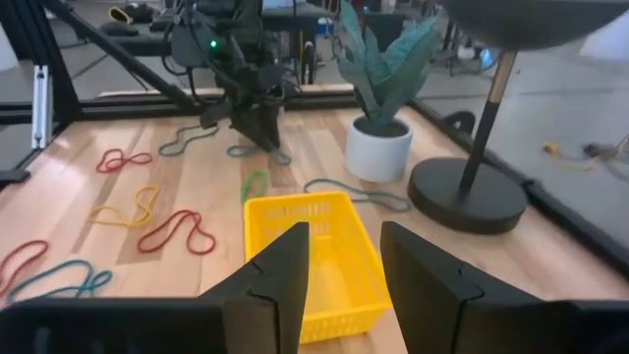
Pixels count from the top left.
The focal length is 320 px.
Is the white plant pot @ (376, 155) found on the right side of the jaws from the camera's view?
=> yep
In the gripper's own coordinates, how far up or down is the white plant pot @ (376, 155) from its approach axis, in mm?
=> down: 74 millimetres
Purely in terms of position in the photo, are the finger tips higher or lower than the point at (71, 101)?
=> lower
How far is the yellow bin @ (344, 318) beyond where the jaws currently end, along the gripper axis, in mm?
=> 99 millimetres
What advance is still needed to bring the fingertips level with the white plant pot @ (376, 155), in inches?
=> 13.8 inches
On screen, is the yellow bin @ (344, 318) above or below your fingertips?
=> below
